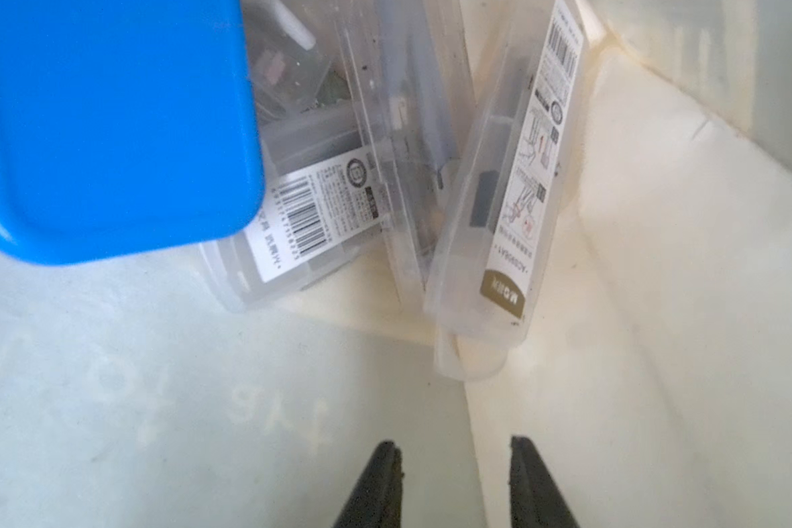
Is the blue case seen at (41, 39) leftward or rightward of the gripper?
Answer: Left.
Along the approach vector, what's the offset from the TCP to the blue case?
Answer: Roughly 0.025 metres.
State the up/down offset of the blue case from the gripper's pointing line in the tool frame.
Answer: 0.075 metres up.
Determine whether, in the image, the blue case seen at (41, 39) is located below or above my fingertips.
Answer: Above.
